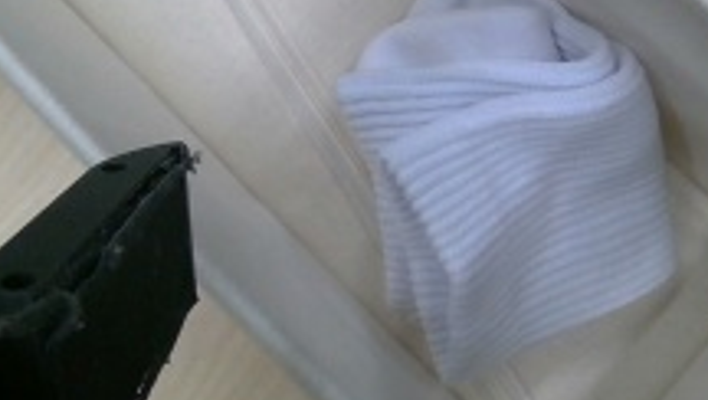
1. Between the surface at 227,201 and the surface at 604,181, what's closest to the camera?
The surface at 604,181, it seems.
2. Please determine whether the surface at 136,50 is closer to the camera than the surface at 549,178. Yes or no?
No
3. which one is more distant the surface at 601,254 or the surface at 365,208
The surface at 365,208 is deeper.
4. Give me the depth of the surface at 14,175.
25.7 cm.
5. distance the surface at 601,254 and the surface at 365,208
About 7.6 cm, straight-line.
